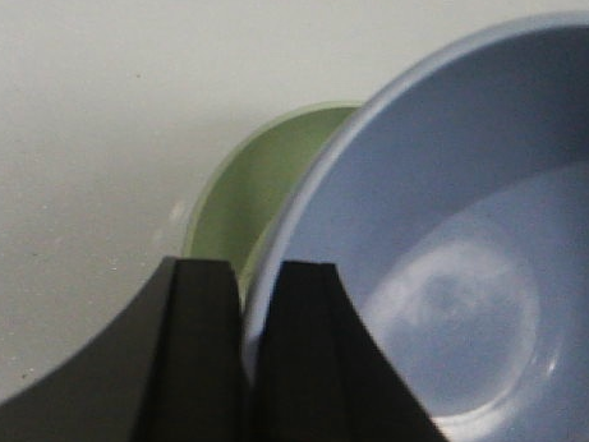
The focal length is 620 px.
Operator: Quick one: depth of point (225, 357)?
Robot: 0.088 m
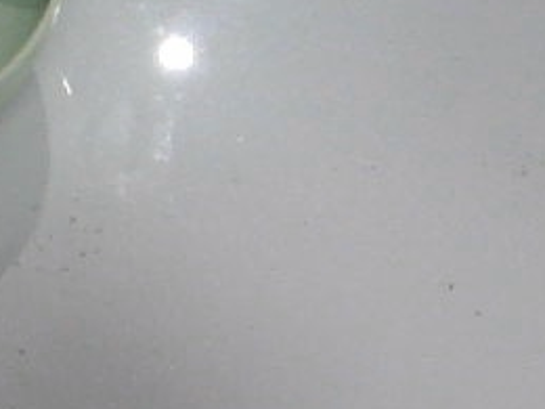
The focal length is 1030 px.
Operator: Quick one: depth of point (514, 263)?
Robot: 0.375 m
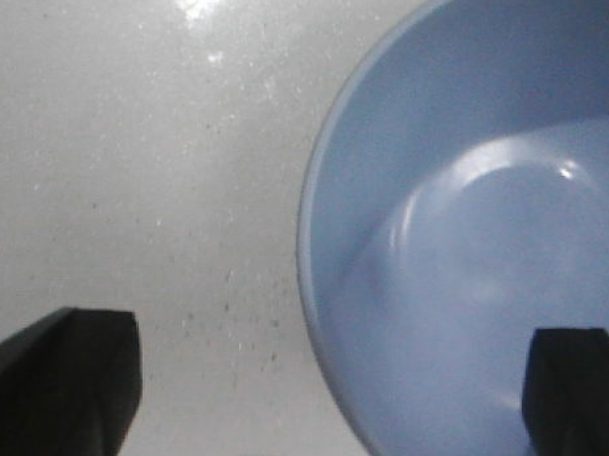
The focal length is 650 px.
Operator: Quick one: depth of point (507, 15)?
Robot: 0.166 m
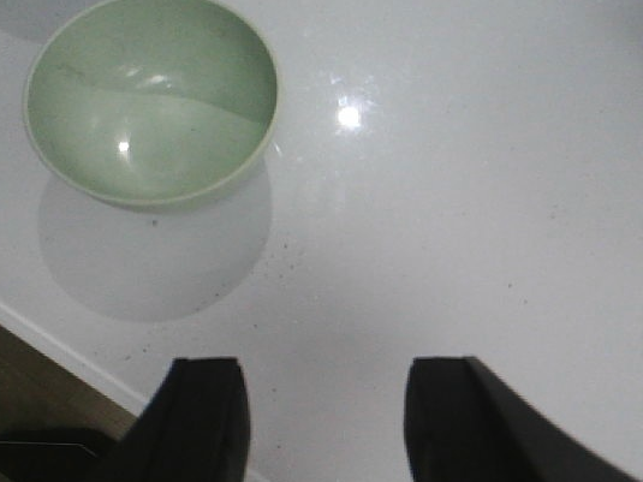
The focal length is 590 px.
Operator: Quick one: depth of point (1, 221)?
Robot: 0.344 m
